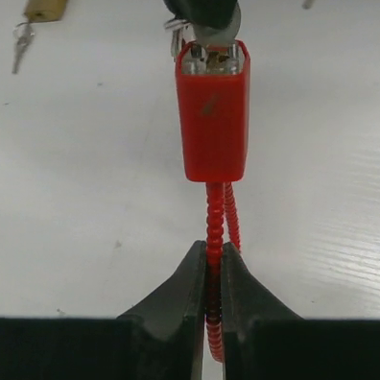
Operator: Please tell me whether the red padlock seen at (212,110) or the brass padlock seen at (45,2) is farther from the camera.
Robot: the brass padlock
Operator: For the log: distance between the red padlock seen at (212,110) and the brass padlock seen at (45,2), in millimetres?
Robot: ~311 millimetres
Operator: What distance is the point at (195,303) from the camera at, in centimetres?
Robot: ~8.6 centimetres
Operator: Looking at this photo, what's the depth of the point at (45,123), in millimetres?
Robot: ~312 millimetres
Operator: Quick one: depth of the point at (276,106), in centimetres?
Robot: ~23.7 centimetres
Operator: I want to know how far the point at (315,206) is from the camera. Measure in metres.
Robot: ~0.211 metres
